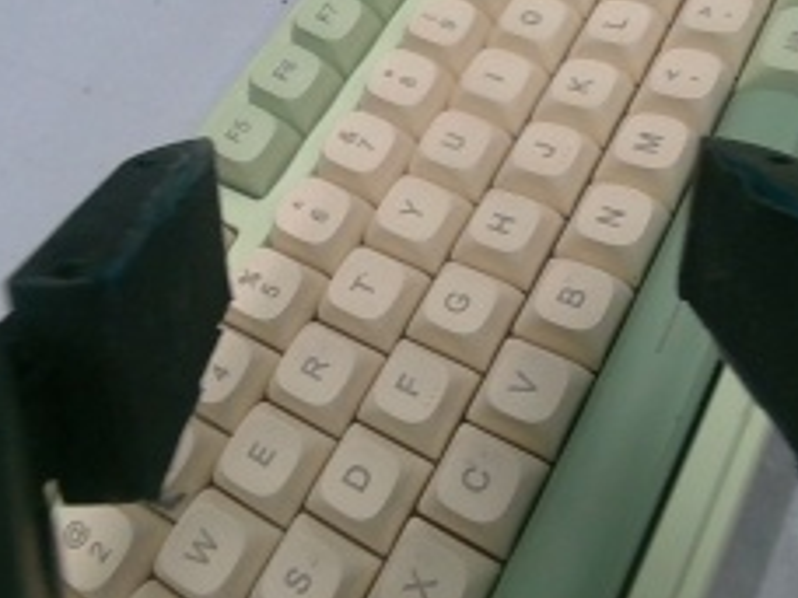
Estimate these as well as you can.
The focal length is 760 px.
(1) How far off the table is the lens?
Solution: Around 16.0 cm.
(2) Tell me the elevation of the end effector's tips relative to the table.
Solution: Around 7.2 cm.
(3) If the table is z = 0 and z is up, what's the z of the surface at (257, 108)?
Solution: Around 3.9 cm.
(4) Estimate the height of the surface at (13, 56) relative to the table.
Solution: Around 0.0 cm.
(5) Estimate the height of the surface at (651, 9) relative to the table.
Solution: Around 3.0 cm.
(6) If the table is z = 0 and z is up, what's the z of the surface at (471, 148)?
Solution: Around 3.1 cm.
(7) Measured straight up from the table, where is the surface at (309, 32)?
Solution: Around 3.9 cm.
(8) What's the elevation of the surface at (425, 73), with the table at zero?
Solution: Around 3.4 cm.
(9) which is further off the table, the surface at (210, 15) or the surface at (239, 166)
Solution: The surface at (239, 166).
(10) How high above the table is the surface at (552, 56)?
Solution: Around 2.9 cm.
